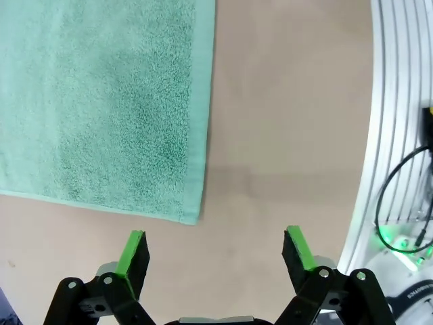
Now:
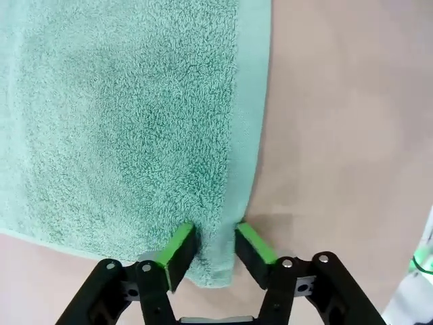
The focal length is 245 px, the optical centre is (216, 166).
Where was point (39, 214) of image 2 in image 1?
[62, 179]
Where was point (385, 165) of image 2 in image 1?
[301, 141]
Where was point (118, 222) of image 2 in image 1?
[118, 180]
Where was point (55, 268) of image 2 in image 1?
[70, 222]
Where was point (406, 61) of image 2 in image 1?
[317, 65]
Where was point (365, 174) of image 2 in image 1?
[284, 147]
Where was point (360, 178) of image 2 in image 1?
[280, 150]
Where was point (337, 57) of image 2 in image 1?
[257, 69]
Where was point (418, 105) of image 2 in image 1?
[329, 97]
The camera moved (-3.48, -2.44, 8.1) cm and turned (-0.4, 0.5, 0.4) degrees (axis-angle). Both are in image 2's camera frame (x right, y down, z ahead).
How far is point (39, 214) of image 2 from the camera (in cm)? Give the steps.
Same point in image 1: (62, 179)
Lens distortion: too large to triangulate
Depth by eye: about 15.7 cm
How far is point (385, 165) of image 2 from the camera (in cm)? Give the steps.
Same point in image 1: (301, 141)
Lens distortion: too large to triangulate
Depth by eye: about 13.4 cm
